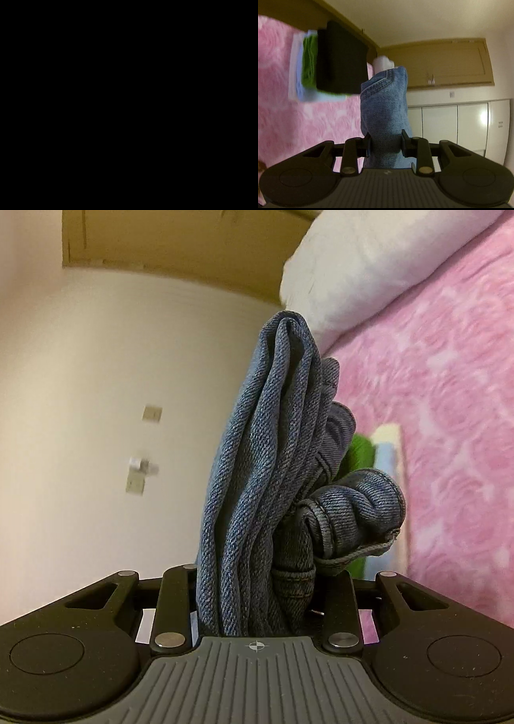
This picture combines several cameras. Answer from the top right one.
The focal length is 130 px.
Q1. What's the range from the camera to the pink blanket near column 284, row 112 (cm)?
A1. It's 30.7 cm away.

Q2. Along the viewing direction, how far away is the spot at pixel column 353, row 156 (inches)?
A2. About 2.9 in from the camera.

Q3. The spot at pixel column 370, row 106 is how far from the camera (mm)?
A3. Depth: 120 mm.

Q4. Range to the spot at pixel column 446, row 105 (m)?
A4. About 1.990 m from the camera.

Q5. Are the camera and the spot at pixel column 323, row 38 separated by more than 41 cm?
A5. No.

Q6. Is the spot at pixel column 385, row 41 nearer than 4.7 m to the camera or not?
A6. Yes.

